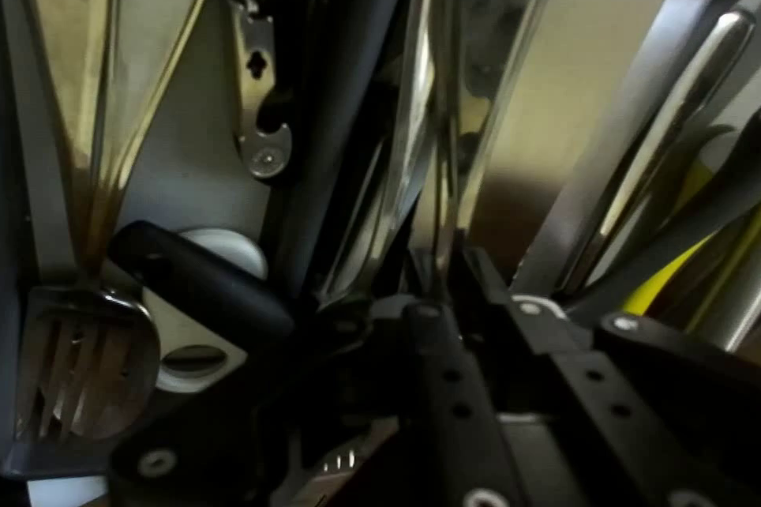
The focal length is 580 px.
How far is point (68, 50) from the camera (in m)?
0.155
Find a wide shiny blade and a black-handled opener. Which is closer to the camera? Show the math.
Wide shiny blade: at (553, 88), depth ≈ 18.0 cm
Black-handled opener: at (208, 290), depth ≈ 20.2 cm
Depths: 18.0 < 20.2
Answer: wide shiny blade
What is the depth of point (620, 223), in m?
0.246
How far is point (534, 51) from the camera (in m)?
0.170
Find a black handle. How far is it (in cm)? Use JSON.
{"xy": [333, 120], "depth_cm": 18.5}
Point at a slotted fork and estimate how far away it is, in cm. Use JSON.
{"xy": [84, 365], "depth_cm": 23.3}
